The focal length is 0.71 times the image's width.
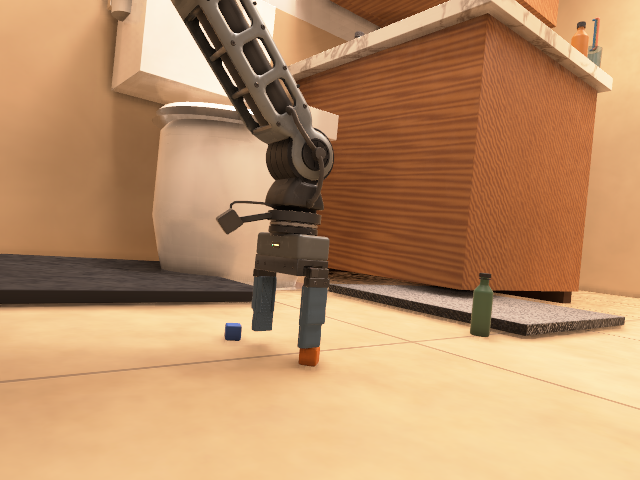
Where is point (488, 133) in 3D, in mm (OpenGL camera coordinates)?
(497, 314, -1364)

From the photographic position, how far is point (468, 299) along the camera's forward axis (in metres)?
1.295

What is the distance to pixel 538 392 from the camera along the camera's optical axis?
538 mm

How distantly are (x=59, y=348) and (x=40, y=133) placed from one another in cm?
128.9

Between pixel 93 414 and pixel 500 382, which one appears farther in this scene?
pixel 500 382

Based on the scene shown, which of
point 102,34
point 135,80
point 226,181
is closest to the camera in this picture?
point 226,181

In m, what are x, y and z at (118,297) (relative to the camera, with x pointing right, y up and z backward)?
(-0.362, -0.103, -0.830)

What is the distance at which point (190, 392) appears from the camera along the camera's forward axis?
427 millimetres

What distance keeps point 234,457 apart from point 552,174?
5.351 feet

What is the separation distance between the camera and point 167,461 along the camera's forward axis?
0.298 meters

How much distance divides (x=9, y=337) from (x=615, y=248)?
307.4 cm

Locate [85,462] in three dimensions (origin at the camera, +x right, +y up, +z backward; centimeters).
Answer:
(-14.6, -13.8, -28.7)

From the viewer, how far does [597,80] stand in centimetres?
173.2

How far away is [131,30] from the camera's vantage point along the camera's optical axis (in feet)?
5.014

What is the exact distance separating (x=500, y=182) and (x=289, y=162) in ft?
3.440

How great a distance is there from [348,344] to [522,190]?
106.9 centimetres

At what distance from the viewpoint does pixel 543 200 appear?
1602mm

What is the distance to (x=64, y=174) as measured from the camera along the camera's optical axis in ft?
5.228

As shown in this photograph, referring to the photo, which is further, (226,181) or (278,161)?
(226,181)

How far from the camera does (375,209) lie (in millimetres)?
1614

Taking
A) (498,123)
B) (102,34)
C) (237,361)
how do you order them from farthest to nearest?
(102,34) → (498,123) → (237,361)

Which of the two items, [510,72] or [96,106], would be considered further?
[96,106]

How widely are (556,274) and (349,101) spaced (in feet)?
3.292
